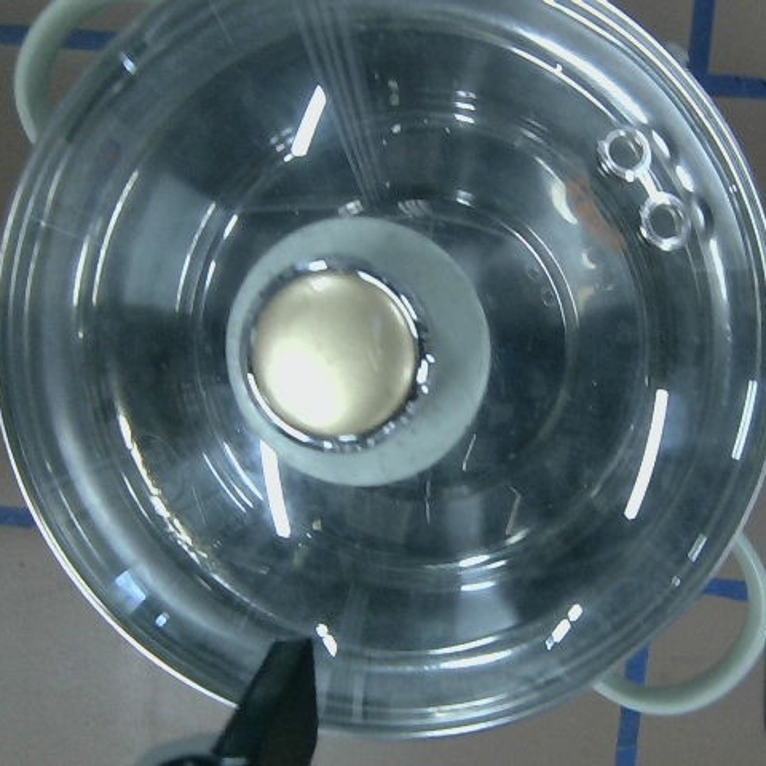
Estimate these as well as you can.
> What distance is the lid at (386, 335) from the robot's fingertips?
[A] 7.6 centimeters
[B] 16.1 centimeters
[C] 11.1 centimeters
[A] 7.6 centimeters
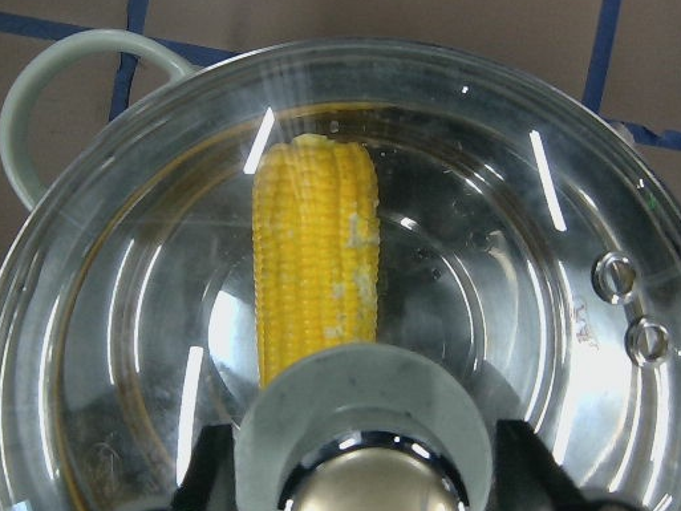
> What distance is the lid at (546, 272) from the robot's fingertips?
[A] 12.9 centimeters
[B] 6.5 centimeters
[A] 12.9 centimeters
